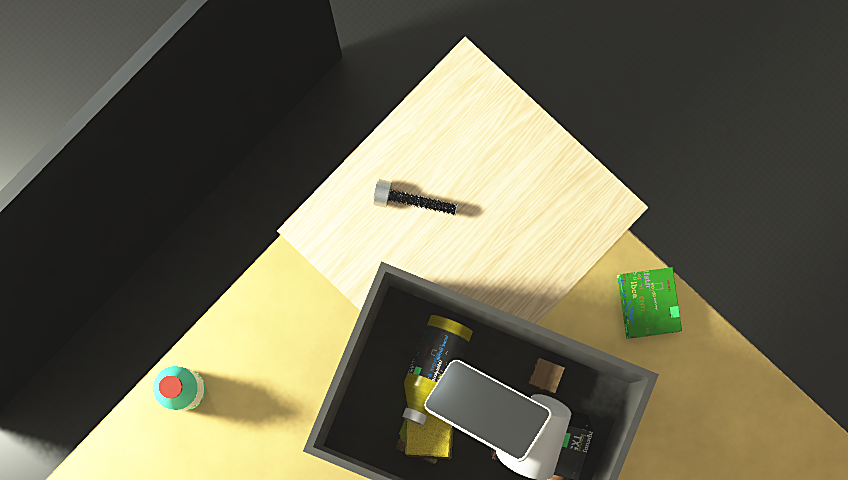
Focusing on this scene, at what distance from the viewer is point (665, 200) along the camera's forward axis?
3.385 meters

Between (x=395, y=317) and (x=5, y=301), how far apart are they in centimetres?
66.9

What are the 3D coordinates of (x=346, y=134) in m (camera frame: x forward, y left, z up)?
(3.401, 0.149, 0.202)

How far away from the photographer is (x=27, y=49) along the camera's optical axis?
342.1 centimetres

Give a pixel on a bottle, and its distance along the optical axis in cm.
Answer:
(432, 363), 231.6 cm

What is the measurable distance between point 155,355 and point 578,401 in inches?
45.39

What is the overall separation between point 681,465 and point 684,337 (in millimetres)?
177

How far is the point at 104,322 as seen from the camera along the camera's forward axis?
3364 mm

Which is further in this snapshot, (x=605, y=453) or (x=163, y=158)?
(x=163, y=158)

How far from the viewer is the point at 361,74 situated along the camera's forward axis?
341.4cm

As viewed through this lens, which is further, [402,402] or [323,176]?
[323,176]

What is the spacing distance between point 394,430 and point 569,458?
10.30 inches

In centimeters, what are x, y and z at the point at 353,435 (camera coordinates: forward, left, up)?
(245.4, 9.7, -27.0)

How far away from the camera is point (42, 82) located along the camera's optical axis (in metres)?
3.414

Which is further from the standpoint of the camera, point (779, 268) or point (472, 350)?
point (779, 268)

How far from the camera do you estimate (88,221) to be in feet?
9.149

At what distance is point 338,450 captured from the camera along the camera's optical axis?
8.043 ft

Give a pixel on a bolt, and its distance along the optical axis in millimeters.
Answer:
[389, 195], 2464 millimeters

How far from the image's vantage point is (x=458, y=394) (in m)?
2.284
